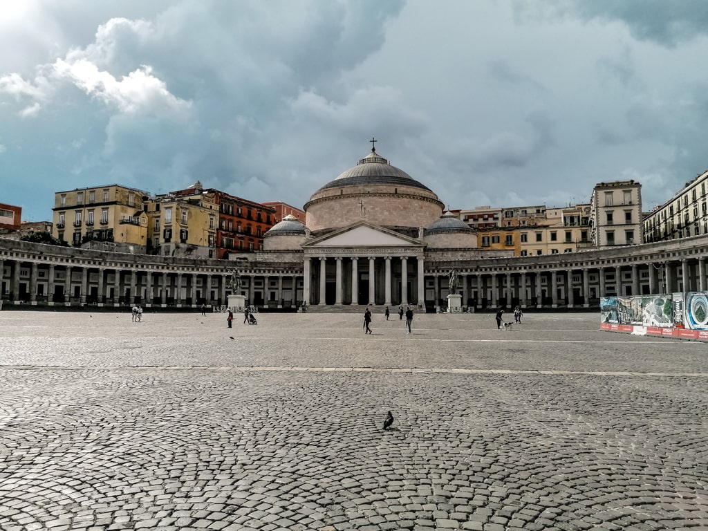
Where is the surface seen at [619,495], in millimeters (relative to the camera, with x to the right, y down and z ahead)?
(2233, 1931, 4379)

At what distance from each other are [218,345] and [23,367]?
22.0 feet

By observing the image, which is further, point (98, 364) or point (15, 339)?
point (15, 339)

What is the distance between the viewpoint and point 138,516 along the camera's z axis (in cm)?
389

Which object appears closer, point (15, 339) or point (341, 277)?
point (15, 339)

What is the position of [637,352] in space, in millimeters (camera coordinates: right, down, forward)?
(8710, 2684, 16000)

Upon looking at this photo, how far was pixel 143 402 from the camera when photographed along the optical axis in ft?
25.9

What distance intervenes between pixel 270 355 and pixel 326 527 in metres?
10.9

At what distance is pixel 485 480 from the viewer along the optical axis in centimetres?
465

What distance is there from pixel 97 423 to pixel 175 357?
7225 millimetres

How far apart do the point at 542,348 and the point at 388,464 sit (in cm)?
1327

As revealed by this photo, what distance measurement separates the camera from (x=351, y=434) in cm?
615

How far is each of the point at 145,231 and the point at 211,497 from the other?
2924 inches

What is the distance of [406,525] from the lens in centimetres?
377

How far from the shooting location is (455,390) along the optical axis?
29.5 feet

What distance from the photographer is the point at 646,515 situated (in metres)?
4.00

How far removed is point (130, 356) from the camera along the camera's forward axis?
545 inches

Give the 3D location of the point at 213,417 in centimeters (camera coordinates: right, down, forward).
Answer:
(-185, 202, 690)

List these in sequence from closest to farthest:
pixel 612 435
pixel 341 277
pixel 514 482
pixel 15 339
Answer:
pixel 514 482 → pixel 612 435 → pixel 15 339 → pixel 341 277

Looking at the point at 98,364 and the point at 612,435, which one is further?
the point at 98,364

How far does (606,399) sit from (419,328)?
20714 millimetres

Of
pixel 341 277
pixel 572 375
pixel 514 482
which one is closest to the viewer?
pixel 514 482

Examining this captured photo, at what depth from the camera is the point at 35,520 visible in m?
3.82
